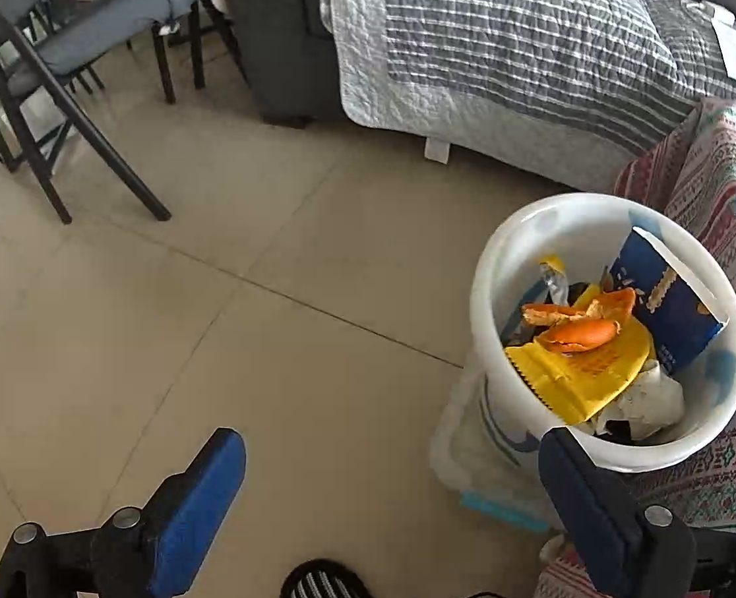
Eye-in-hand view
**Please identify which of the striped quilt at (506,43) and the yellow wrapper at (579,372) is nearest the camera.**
The yellow wrapper.

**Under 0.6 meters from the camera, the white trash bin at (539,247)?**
Yes.

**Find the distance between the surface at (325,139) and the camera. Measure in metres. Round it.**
Approximately 0.82 meters.

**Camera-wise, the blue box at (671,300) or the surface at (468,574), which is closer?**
The blue box at (671,300).

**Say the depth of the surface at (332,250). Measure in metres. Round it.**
Approximately 0.65 meters.

